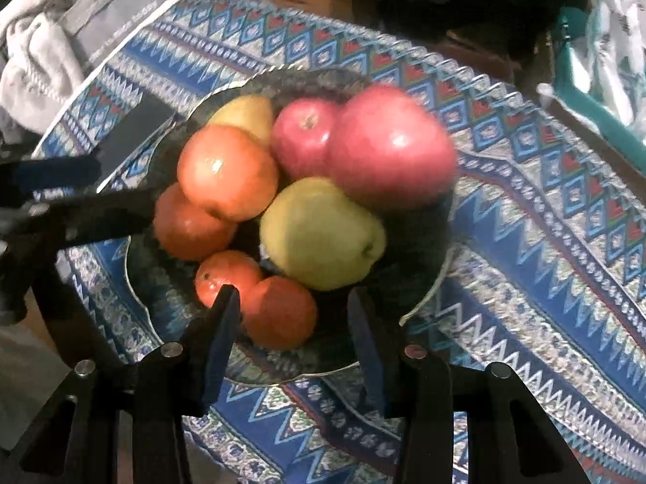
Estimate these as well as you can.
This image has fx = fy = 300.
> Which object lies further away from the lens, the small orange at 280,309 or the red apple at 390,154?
The small orange, I'd say.
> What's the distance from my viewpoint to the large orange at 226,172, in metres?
The camera is 0.162 metres from the large orange at 226,172.
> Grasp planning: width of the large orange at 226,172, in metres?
I'd put it at 0.063 metres.
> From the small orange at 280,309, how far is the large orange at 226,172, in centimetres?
Roughly 8.4 centimetres.
